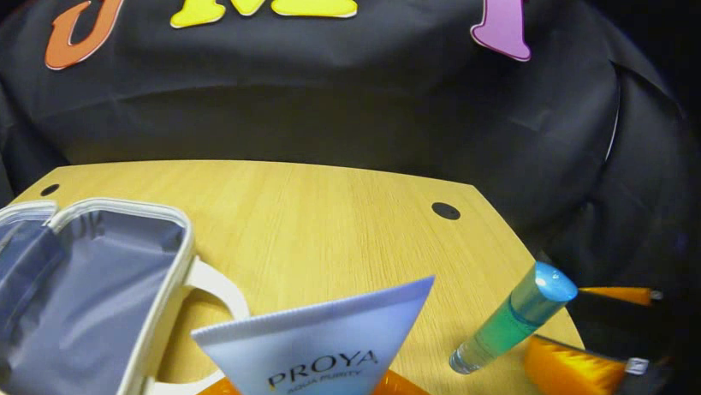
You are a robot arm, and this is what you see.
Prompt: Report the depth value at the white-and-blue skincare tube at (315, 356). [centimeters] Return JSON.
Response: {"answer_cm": 6}

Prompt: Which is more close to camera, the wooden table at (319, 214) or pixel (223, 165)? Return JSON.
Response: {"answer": "wooden table at (319, 214)"}

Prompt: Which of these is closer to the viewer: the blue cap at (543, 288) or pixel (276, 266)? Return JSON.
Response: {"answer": "blue cap at (543, 288)"}

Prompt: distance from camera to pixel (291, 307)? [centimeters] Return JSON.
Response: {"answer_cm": 23}

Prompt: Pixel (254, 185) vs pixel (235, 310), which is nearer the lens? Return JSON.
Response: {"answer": "pixel (235, 310)"}

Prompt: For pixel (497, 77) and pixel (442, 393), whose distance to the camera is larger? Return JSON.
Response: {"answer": "pixel (497, 77)"}

